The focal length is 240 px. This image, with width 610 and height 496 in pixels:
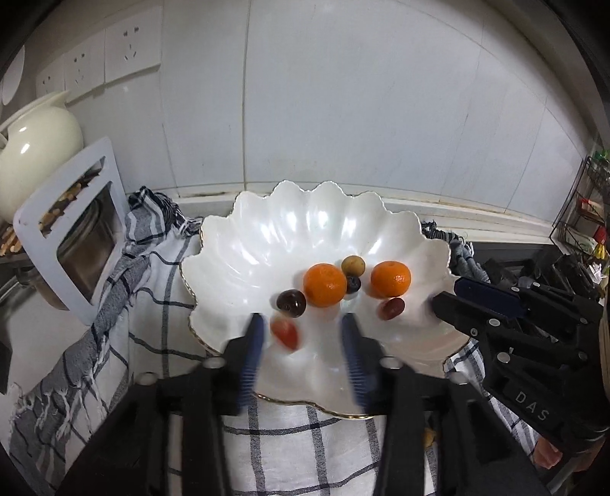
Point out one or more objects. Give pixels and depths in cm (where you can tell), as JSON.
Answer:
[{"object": "yellow-green fruit", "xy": [353, 266], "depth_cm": 26.5}, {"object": "white scalloped bowl", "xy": [267, 244], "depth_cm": 28.0}, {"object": "blurred red tomato", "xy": [285, 334], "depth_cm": 20.5}, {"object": "blueberry", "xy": [353, 284], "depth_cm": 25.6}, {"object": "wire rack", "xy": [583, 214]}]

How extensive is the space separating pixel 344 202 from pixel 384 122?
13.1 cm

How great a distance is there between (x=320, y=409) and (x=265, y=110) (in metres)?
0.308

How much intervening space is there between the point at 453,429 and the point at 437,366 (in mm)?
132

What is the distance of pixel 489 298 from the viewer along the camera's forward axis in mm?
119

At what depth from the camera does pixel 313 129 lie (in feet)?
0.895

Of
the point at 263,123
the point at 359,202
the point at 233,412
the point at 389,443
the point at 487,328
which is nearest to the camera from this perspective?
the point at 389,443

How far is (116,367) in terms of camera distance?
0.530ft

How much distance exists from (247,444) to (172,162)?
1.125 feet

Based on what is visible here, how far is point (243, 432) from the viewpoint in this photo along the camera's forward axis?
0.153 metres

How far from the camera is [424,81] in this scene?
8.70 inches

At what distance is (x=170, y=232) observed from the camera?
292 mm

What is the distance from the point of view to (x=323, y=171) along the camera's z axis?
12.62 inches

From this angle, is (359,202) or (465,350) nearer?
(465,350)

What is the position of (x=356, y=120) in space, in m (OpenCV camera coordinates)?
(0.072, -0.184, 0.267)

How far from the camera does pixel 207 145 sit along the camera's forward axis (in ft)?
0.873

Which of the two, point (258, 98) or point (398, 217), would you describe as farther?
point (398, 217)

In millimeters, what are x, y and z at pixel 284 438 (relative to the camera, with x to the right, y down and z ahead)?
(-15, 149, 154)
